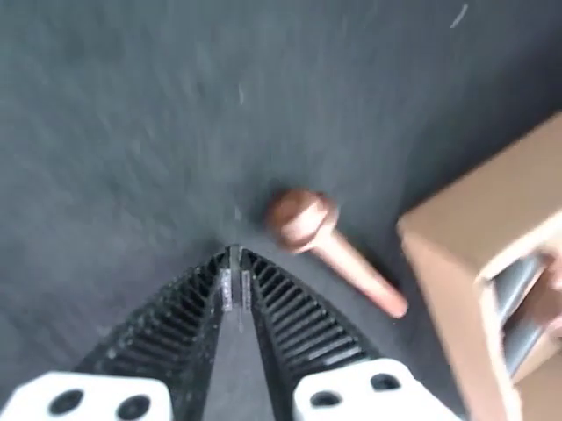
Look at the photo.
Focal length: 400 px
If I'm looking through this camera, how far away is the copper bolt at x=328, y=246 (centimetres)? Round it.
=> 15
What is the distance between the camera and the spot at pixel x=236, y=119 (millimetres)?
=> 131
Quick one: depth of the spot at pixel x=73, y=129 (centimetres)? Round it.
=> 12
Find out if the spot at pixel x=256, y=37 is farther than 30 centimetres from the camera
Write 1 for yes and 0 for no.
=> 0
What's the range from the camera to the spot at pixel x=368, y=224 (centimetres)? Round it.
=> 16
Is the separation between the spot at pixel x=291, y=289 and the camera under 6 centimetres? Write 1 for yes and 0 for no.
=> 0
